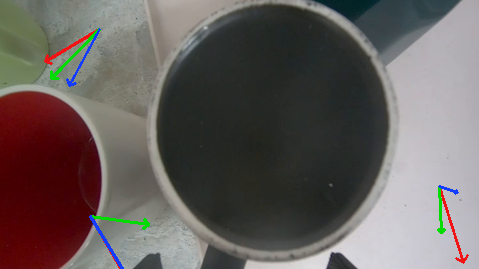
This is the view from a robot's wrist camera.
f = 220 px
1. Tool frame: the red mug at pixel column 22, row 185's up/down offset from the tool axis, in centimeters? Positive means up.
0.8
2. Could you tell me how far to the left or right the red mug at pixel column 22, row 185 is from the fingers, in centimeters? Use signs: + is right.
-13.1
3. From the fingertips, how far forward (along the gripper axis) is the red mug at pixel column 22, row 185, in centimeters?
3.9
